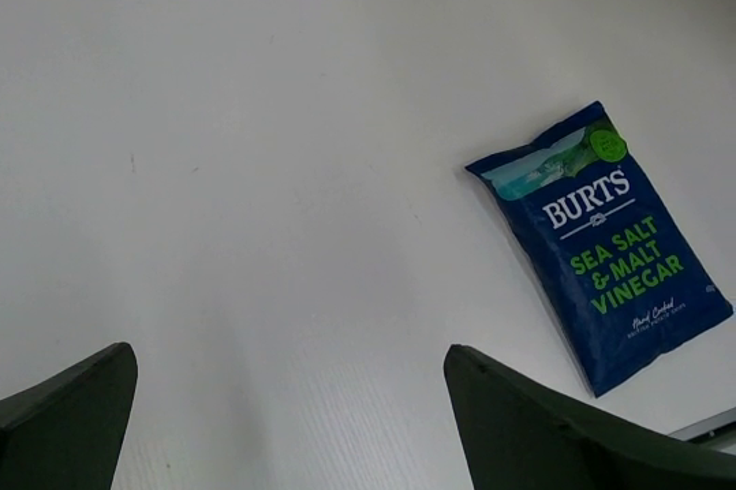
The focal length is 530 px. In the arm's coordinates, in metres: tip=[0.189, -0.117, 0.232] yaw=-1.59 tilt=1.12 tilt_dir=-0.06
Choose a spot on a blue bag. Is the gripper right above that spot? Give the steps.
Blue bag: pixel (631, 292)
Spot straight below the gripper: (264, 398)
Offset right in the image ~ 0.264 m
Offset up in the image ~ 0.079 m
Image right, in the arm's axes = (cos(yaw), sin(yaw)) = (cos(-1.59), sin(-1.59)) = (-0.019, -1.000)
Image up, in the arm's axes = (-sin(yaw), cos(yaw)) = (1.000, -0.019)
Move = offset right * image right + offset up * image up = 0.264 * (-0.019, -1.000) + 0.079 * (1.000, -0.019) = (0.074, -0.266) m
Goal = tip + move = (0.189, -0.117) + (0.074, -0.266) = (0.263, -0.383) m
Distance to move = sqrt(0.074**2 + (-0.266)**2) = 0.276 m
Lined up (within 0.02 m)? 0.276 >= 0.02, so no
